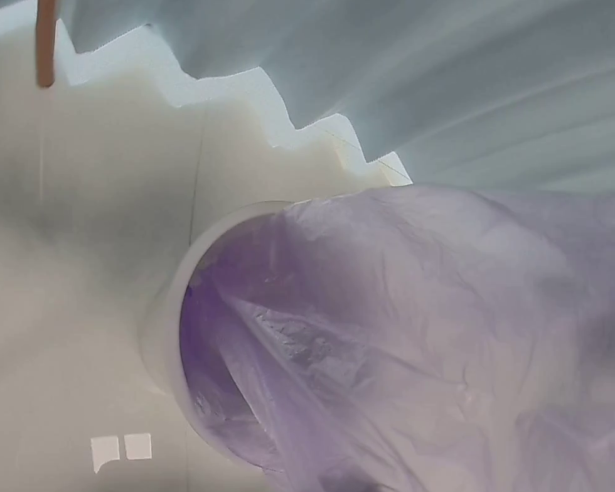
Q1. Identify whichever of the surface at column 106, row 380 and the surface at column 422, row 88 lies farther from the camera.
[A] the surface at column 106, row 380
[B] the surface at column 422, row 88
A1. B

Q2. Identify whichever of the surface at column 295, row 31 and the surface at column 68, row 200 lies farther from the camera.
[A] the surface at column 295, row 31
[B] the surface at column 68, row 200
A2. A

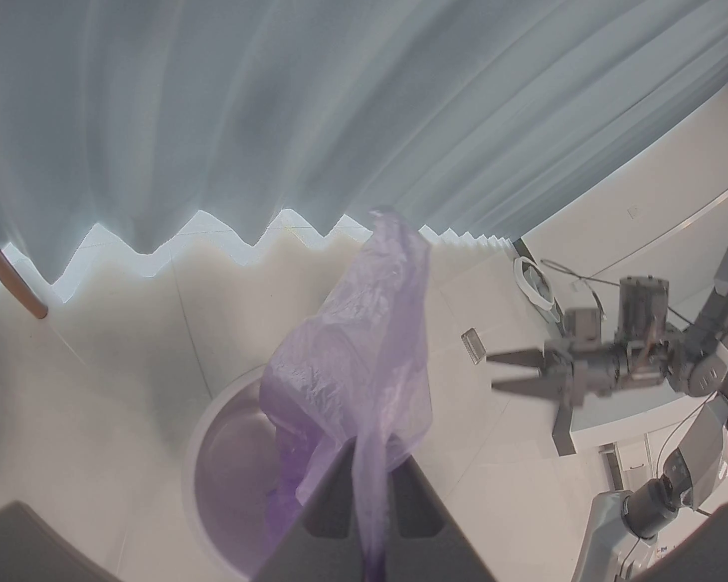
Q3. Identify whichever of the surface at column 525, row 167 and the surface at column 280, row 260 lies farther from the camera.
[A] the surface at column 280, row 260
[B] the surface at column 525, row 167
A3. B

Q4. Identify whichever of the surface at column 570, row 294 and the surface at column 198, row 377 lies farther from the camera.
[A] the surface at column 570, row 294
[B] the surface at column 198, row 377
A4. A

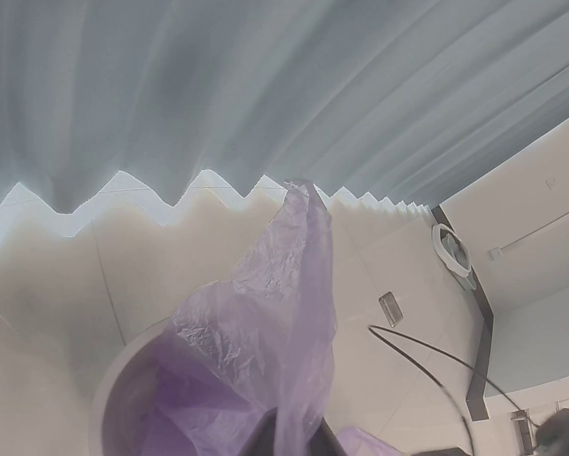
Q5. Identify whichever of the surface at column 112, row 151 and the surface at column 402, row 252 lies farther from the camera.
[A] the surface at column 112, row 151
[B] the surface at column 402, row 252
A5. B

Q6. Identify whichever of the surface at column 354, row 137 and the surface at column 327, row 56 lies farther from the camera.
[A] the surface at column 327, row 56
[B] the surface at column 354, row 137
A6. B

